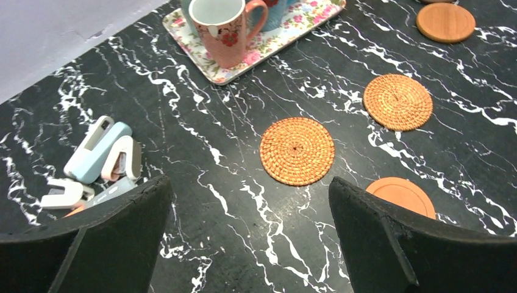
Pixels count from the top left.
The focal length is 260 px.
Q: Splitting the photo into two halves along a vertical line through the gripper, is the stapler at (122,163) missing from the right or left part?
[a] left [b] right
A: b
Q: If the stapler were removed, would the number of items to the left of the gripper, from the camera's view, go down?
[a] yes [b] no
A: a
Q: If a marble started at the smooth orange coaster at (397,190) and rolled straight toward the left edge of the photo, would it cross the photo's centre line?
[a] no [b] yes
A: b
